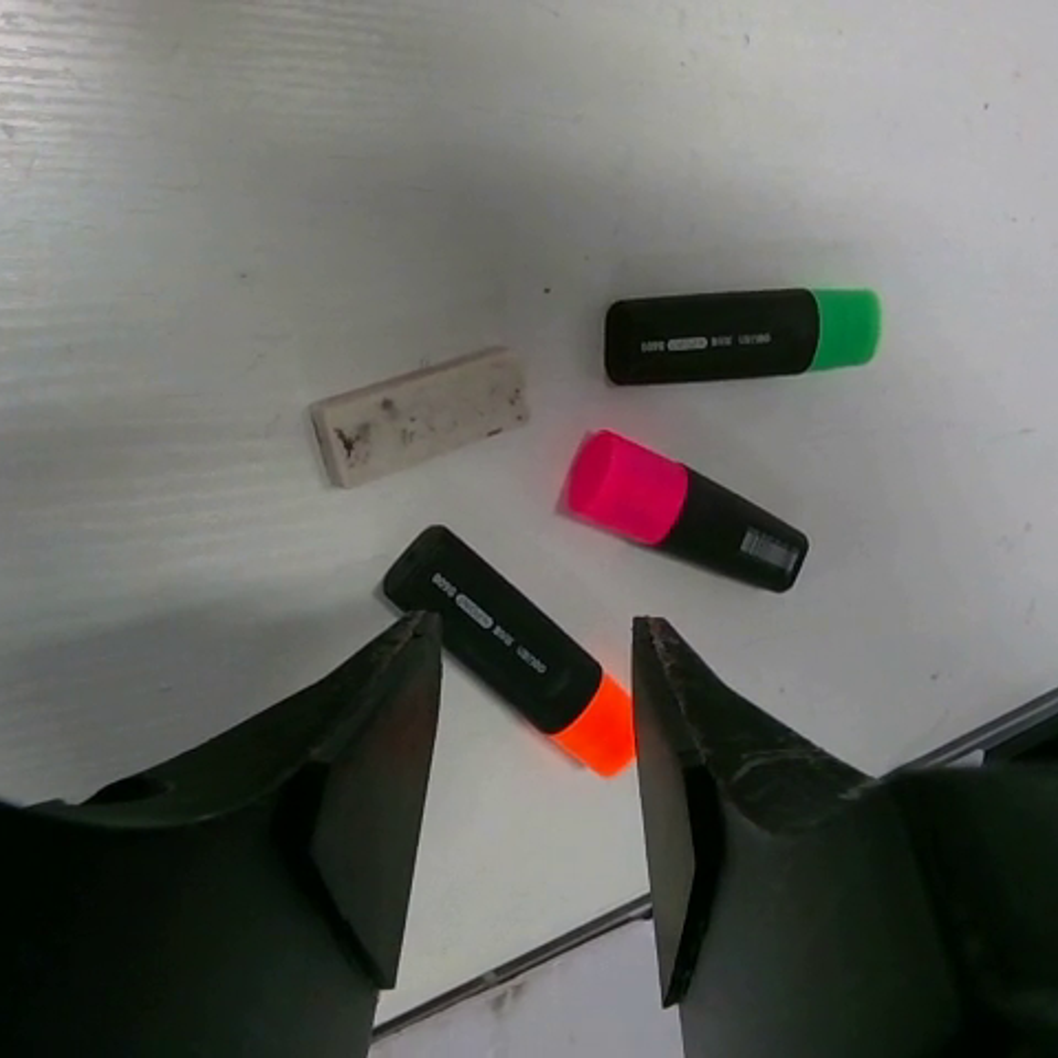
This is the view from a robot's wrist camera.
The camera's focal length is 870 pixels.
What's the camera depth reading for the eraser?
I'd estimate 21.2 centimetres.

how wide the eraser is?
About 2.1 centimetres, judging by the image.

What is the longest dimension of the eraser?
My estimate is 5.6 centimetres.

